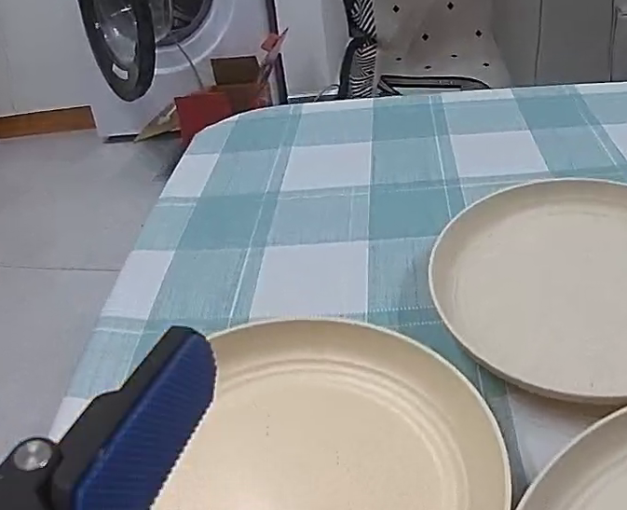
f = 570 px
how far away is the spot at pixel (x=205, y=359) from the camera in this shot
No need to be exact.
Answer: approximately 5 inches
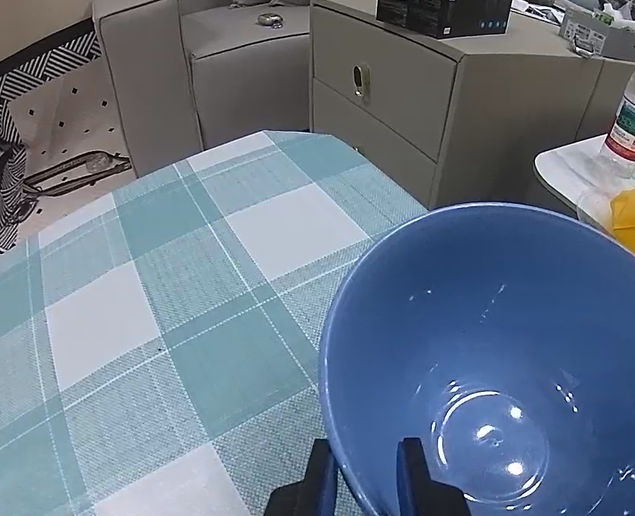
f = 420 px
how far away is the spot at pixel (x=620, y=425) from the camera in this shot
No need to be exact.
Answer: approximately 6 inches
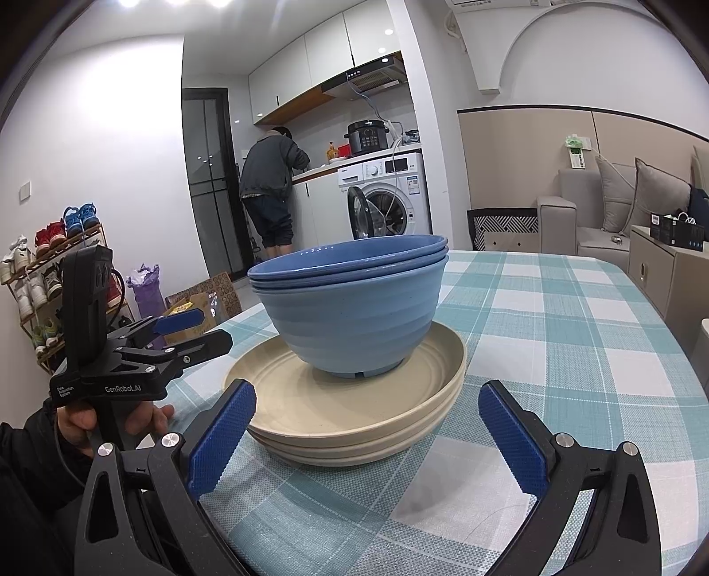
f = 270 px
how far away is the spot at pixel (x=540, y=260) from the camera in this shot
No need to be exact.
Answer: approximately 20 inches
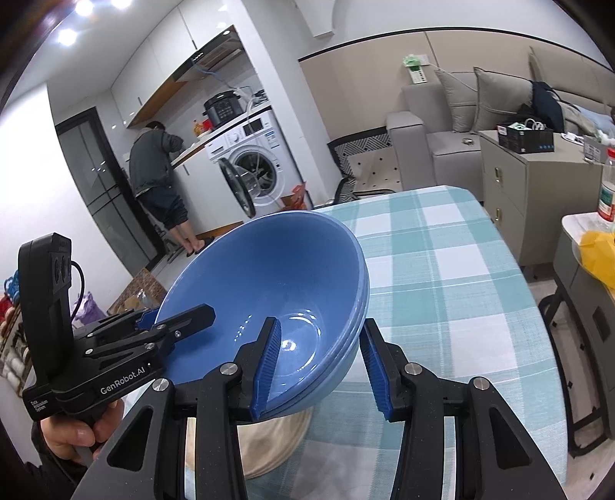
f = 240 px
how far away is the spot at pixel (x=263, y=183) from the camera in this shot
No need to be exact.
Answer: approximately 63 inches
